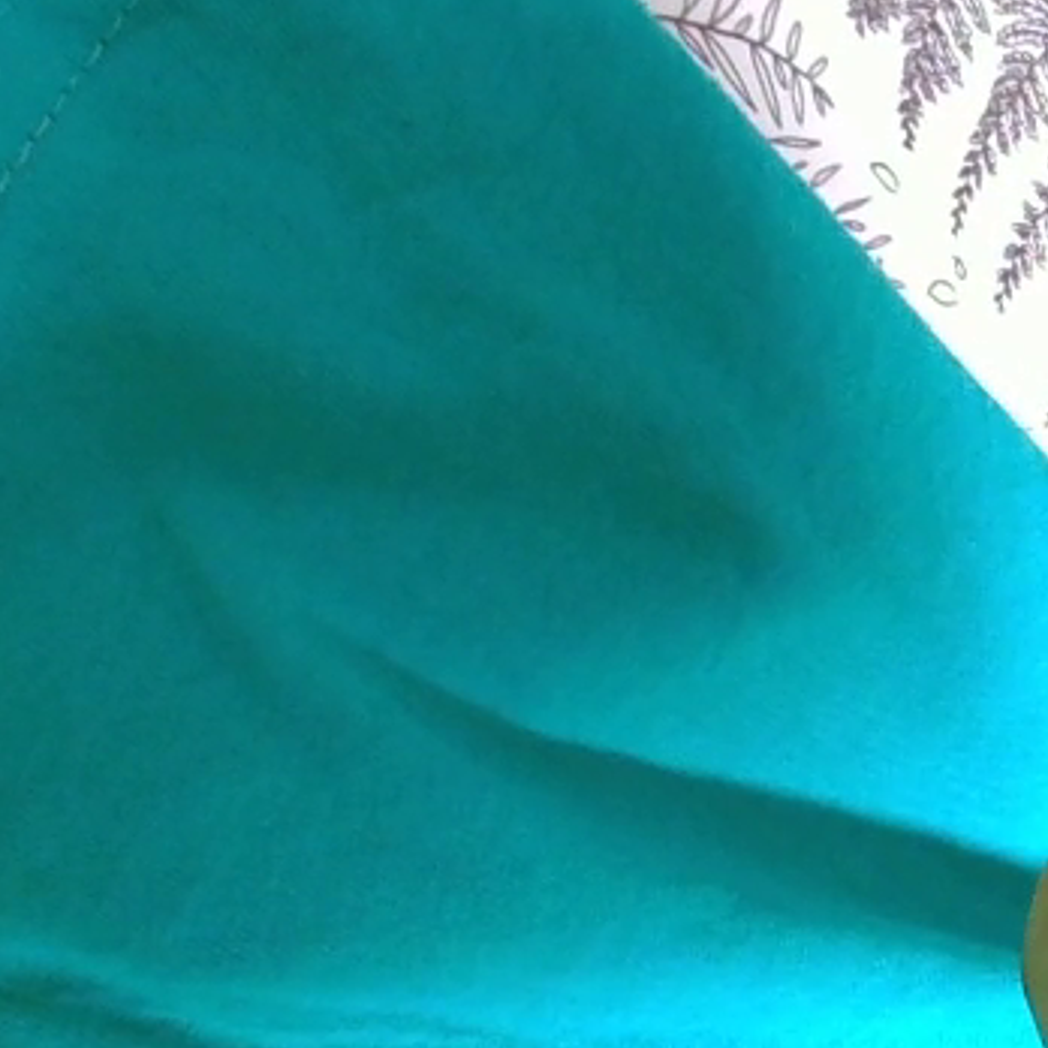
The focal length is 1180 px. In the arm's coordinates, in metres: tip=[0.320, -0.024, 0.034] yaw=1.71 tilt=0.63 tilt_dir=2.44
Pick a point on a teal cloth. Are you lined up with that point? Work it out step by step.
Teal cloth: at (194, 429)
Going straight down, the gripper lands at: (383, 850)
Offset right in the image ~ -0.017 m
Offset up in the image ~ 0.040 m
Image right, in the arm's axes = (cos(yaw), sin(yaw)) = (cos(1.71), sin(1.71)) = (-0.139, 0.990)
Image up, in the arm's axes = (-sin(yaw), cos(yaw)) = (-0.990, -0.139)
Move = offset right * image right + offset up * image up = -0.017 * (-0.139, 0.990) + 0.040 * (-0.990, -0.139) = (-0.037, -0.022) m
Goal = tip + move = (0.320, -0.024) + (-0.037, -0.022) = (0.283, -0.046) m
Distance to move = sqrt((-0.037)**2 + (-0.022)**2) = 0.043 m
Lined up (within 0.02 m)? 0.043 >= 0.02, so no
